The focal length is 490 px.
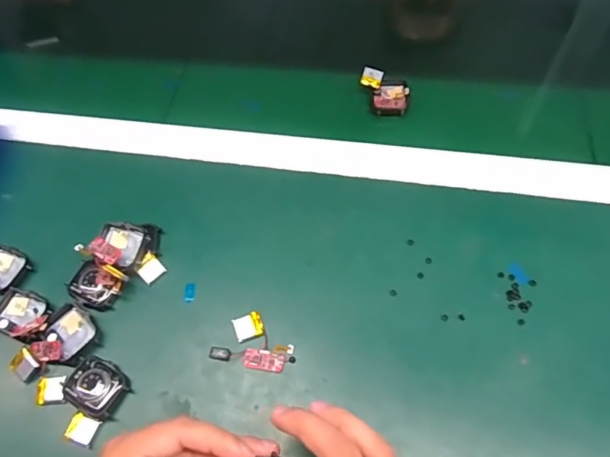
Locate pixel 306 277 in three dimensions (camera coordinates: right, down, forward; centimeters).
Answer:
(0.0, 4.0, 40.2)

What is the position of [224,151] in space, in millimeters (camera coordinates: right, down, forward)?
(-80, -75, 479)

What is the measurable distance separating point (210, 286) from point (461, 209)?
0.220 m

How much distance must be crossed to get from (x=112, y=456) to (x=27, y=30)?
136.4cm

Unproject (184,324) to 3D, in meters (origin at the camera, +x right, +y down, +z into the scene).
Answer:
(-0.097, 0.077, 0.388)

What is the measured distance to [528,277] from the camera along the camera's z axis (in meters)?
0.396

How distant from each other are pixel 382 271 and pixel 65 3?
1272mm

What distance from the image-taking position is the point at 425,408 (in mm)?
349

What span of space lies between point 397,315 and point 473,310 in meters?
0.056

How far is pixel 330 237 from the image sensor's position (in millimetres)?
419

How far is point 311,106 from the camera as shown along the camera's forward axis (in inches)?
19.58

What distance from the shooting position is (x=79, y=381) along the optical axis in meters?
0.357

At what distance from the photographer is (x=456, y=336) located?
1.224 ft

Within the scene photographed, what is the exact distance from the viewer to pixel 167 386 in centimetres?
36.5

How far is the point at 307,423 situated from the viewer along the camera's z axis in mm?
279

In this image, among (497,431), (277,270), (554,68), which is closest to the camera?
(497,431)

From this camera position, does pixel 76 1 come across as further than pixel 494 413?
Yes

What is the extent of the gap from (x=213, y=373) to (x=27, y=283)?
7.39 inches

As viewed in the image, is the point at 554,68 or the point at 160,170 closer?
the point at 160,170

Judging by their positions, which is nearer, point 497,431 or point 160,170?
point 497,431

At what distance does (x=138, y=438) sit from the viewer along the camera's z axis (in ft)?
0.910

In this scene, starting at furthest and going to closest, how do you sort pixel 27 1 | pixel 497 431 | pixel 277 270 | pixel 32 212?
pixel 27 1
pixel 32 212
pixel 277 270
pixel 497 431

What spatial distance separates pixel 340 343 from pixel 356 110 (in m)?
0.236
